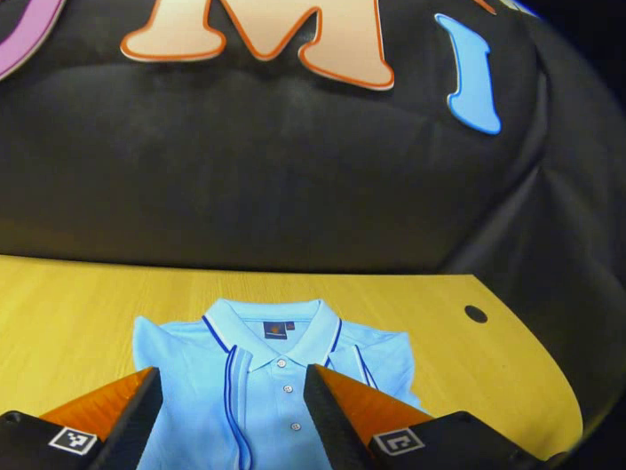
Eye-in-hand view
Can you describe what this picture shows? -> A light blue polo shirt lies on a yellow wood-look table between two black and orange gripper fingers, with a black covering bearing colourful letters behind it.
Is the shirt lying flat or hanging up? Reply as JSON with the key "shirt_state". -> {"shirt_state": "lying flat"}
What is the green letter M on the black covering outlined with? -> The M is peach, not green; its outline is orange.
Checking: how far is the light blue polo shirt located at 281,429 from the yellow wooden table located at 42,322 in centimetres? Round it. -> 30 cm.
